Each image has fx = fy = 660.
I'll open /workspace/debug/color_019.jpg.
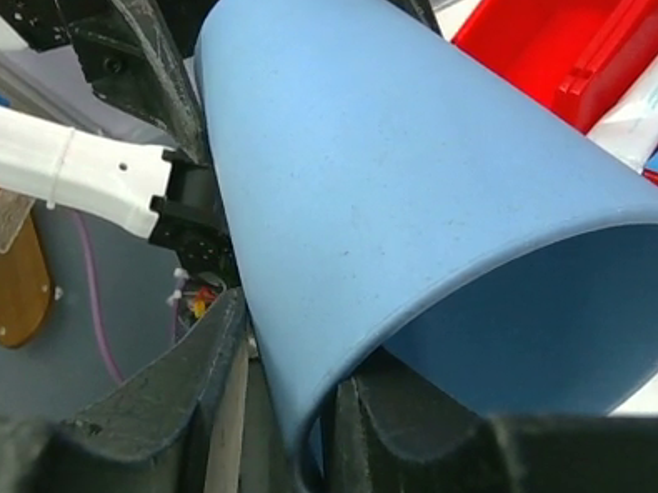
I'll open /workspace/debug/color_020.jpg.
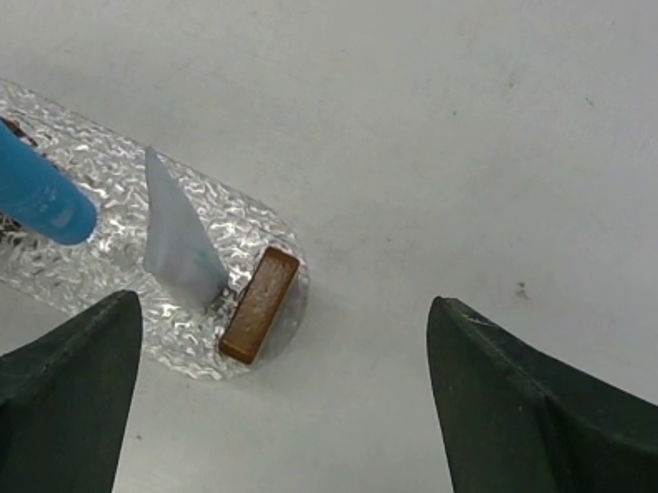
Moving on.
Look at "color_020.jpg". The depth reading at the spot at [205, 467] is 39cm.
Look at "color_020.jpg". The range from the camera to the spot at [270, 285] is 33cm.
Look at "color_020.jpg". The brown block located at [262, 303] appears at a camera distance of 33cm.
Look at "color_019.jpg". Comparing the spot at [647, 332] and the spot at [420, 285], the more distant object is the spot at [647, 332].
